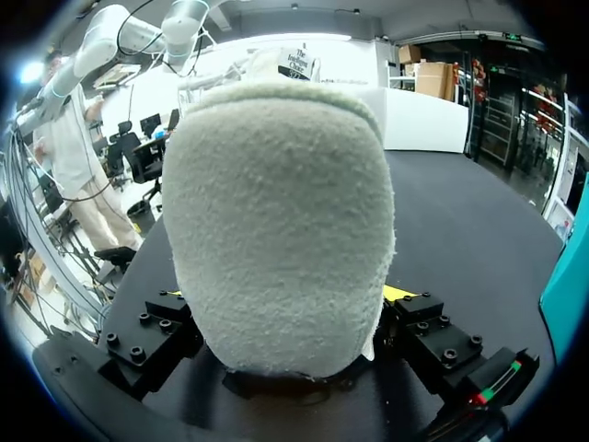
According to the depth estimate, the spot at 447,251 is 13.7 centimetres from the camera.
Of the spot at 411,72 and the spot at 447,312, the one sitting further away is the spot at 411,72.
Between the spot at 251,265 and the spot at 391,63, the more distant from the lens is the spot at 391,63.
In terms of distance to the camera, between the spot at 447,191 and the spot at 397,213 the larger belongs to the spot at 447,191.
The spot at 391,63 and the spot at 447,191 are 531.3 centimetres apart.
